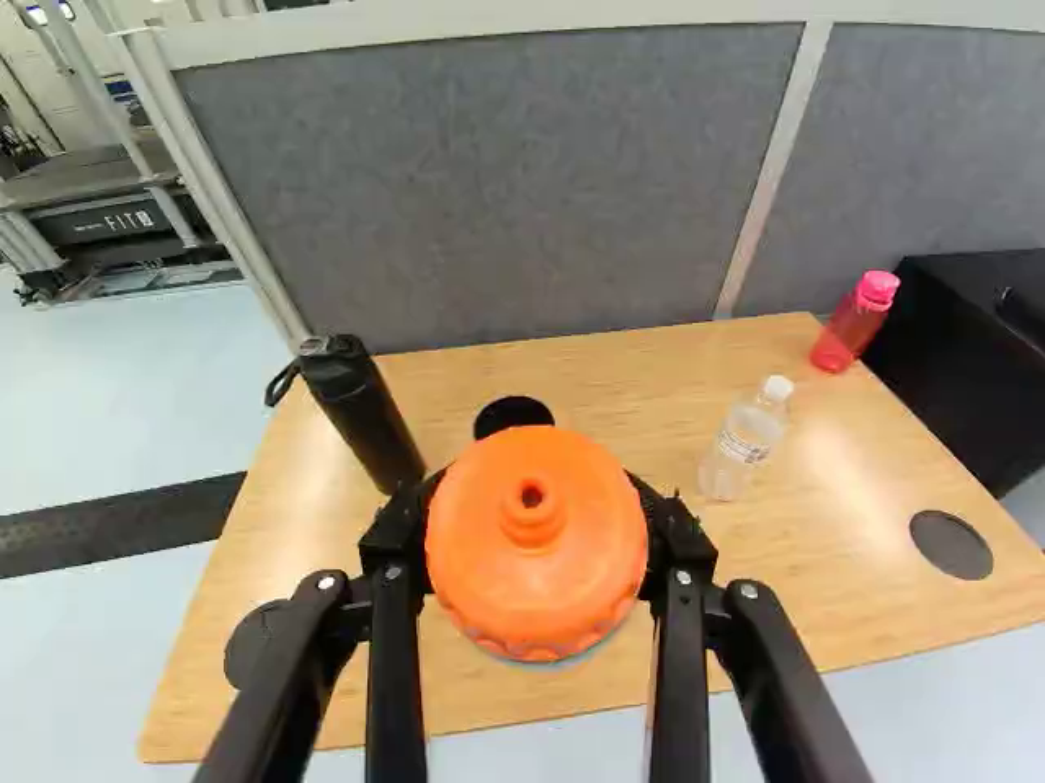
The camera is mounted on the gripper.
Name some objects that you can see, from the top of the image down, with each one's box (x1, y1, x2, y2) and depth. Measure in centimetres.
- gray partition panel: [178, 24, 800, 351]; 60.4 cm
- gray partition panel: [736, 26, 1045, 315]; 62.2 cm
- red bottle: [810, 271, 900, 374]; 60.8 cm
- black water bottle: [266, 334, 425, 494]; 39.4 cm
- clear plastic bottle: [699, 375, 794, 501]; 43.9 cm

